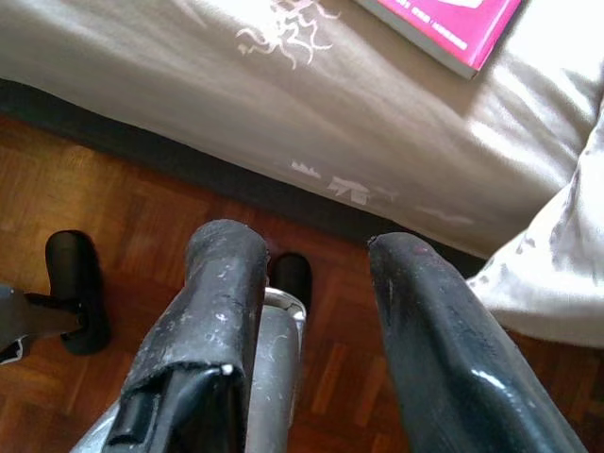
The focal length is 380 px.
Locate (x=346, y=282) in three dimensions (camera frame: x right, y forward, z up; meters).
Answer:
(0.091, 0.677, -0.109)

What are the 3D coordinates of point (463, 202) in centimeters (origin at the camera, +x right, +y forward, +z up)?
(12.5, 27.8, 1.5)

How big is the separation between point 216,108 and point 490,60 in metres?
0.181

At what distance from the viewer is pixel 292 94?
0.244 meters

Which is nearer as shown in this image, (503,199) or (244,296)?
(244,296)

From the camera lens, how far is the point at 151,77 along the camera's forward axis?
25.6 cm

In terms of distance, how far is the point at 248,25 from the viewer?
22.2cm

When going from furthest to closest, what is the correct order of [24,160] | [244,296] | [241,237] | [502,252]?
[24,160], [502,252], [241,237], [244,296]

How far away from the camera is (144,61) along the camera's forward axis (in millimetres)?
246

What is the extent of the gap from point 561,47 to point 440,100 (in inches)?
3.07

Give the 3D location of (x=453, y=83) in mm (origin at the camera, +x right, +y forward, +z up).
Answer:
(97, 229, 85)

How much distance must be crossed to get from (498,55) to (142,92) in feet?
0.790

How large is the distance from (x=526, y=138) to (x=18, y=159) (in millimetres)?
726

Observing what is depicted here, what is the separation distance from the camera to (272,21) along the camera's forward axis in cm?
22.1

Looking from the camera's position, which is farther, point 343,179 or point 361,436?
point 361,436

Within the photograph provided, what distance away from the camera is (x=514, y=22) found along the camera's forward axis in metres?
0.227

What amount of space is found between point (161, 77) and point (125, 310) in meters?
0.516

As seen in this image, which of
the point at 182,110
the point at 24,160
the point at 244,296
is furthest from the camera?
the point at 24,160

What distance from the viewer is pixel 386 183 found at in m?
0.296

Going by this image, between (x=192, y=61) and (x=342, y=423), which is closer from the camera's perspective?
(x=192, y=61)

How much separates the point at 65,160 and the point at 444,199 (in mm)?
624

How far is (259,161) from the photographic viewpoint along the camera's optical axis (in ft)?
1.070

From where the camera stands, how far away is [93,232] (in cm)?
64.8
